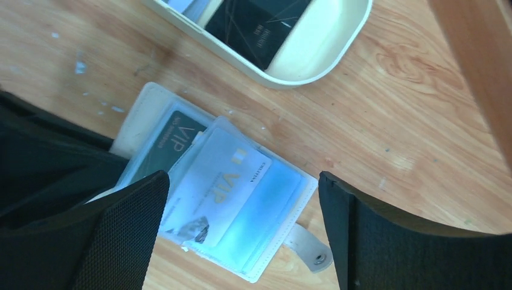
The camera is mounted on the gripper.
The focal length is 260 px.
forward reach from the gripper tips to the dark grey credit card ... 1.3 inches
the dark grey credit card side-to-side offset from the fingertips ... 1.9 inches to the left
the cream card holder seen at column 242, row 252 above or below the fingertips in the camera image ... below
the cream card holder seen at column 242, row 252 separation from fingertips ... 3.7 inches
